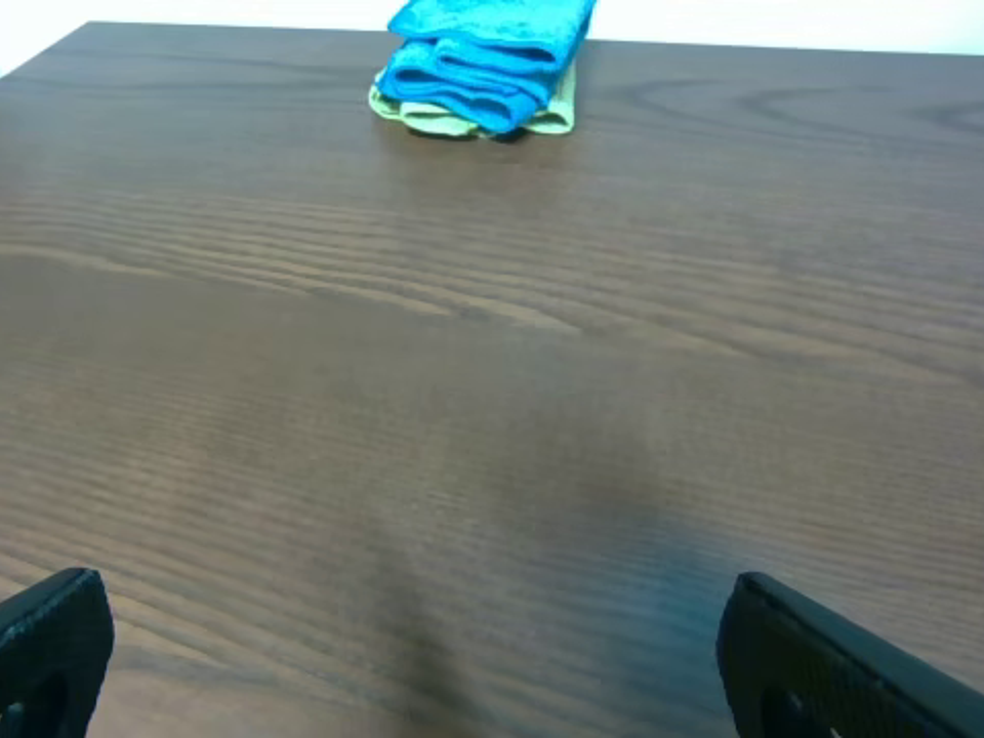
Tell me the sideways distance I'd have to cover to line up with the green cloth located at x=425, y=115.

right by 0.010 m

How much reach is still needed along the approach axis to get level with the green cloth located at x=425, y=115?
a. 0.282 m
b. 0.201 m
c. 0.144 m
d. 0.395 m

d

